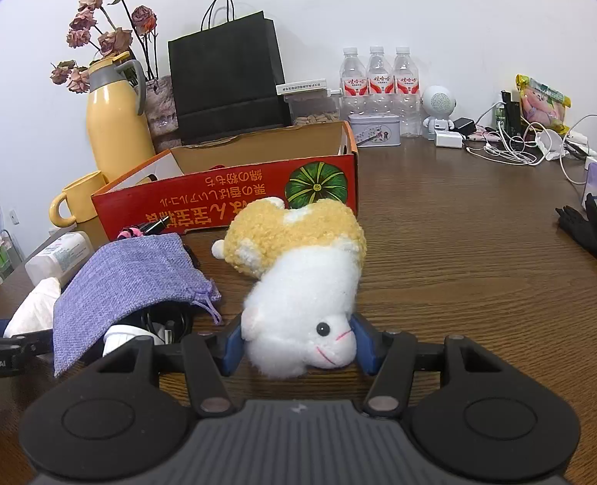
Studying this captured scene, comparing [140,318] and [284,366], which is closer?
[284,366]

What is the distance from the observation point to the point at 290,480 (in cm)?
3.4

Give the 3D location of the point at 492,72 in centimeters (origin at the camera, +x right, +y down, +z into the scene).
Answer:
(49.7, -44.4, 51.7)

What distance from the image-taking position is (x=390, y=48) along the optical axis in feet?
1.792

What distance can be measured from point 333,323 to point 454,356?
2.12 inches

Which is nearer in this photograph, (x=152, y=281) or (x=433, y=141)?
(x=152, y=281)

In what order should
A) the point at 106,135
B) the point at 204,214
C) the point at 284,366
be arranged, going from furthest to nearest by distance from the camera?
the point at 106,135
the point at 204,214
the point at 284,366

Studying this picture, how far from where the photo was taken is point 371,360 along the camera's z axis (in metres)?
0.091

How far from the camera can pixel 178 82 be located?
0.551 m

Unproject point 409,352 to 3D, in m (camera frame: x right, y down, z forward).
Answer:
(0.034, 0.034, 0.078)

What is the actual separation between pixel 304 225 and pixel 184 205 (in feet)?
0.596

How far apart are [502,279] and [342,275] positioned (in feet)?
0.471

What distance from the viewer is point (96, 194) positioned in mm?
303

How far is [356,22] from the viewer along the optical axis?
1.715 ft

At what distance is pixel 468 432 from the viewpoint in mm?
40

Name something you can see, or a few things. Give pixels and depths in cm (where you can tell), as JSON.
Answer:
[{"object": "yellow-and-white plush toy", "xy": [302, 270], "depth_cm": 13.5}, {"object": "black glove", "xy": [586, 228]}]

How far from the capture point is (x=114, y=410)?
0.045m

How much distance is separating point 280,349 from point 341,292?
0.038 metres
